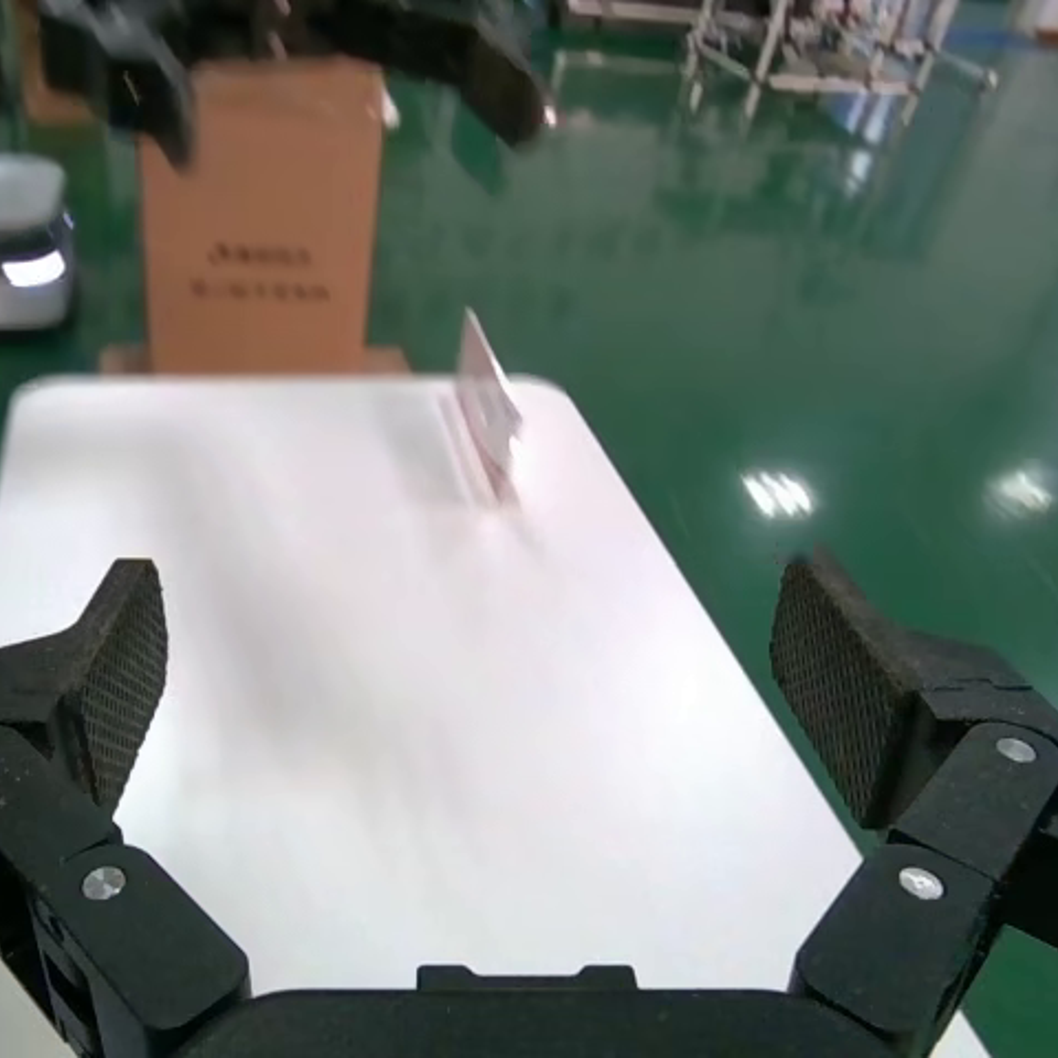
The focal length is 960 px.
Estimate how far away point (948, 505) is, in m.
2.10
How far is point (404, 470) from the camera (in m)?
0.87
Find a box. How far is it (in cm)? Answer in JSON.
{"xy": [261, 214], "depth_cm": 143.0}
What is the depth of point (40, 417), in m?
0.90
